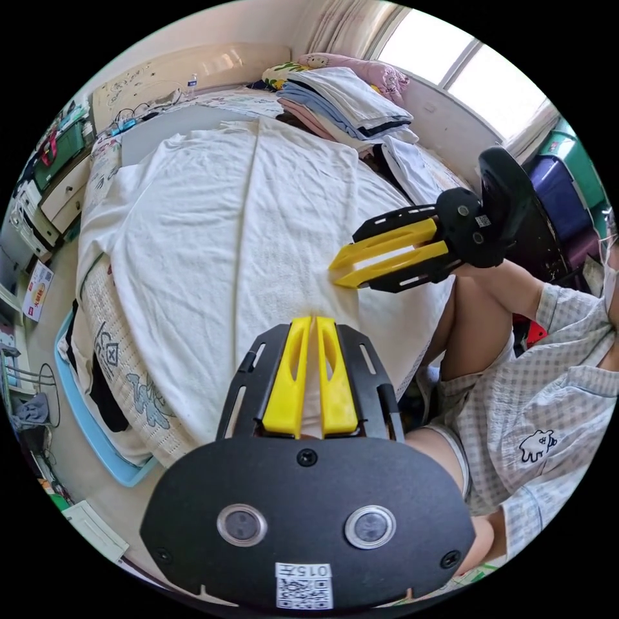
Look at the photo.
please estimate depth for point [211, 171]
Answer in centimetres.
30.4 cm or so.
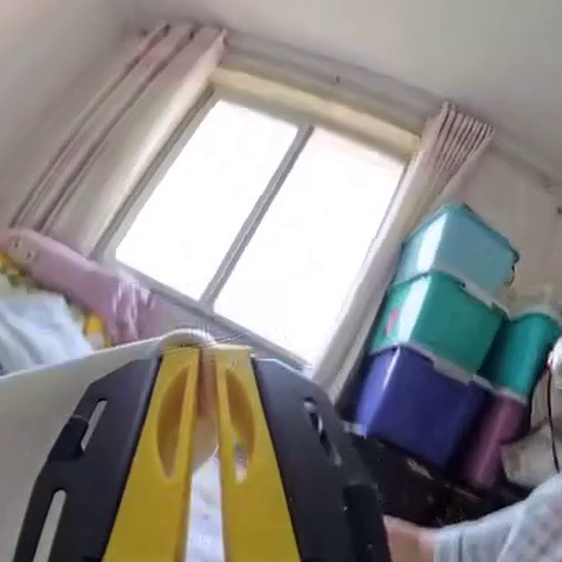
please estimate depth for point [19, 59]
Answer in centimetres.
225.7 cm or so.
